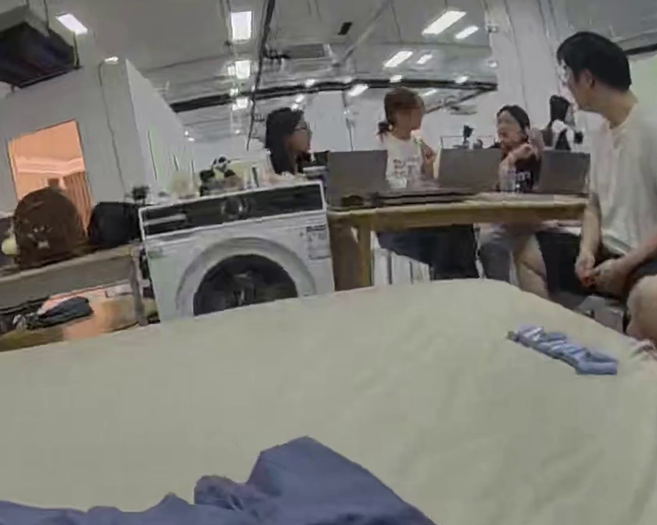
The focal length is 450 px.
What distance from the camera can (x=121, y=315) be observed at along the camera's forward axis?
5.593 feet

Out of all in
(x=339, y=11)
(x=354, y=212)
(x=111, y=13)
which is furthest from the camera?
(x=339, y=11)

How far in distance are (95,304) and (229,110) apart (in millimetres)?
6551

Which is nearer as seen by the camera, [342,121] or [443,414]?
[443,414]

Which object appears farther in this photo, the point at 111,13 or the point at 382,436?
the point at 111,13

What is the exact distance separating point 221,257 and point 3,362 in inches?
28.78

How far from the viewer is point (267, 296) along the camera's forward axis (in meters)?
1.48

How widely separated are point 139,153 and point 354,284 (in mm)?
5264

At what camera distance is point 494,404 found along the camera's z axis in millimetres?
503

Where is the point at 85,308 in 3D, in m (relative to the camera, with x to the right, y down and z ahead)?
(-1.107, 0.175, 1.861)

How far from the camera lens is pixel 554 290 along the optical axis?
4.882 ft

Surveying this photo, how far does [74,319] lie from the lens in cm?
176.9

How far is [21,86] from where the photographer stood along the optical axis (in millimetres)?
5141

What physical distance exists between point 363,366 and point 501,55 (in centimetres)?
682.4

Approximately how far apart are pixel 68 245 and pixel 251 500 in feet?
4.21

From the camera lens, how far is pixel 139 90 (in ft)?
19.89

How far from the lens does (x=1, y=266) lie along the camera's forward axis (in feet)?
4.55

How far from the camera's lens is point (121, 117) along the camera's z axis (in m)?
5.67

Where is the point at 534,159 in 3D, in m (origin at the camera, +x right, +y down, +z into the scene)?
(1.042, -0.554, 2.168)

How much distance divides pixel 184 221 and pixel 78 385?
0.78m

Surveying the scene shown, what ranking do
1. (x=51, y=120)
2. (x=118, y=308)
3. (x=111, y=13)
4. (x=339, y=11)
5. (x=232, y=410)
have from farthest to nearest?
(x=339, y=11) → (x=111, y=13) → (x=51, y=120) → (x=118, y=308) → (x=232, y=410)

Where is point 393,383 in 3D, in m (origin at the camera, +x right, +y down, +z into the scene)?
(0.088, 0.152, 0.576)
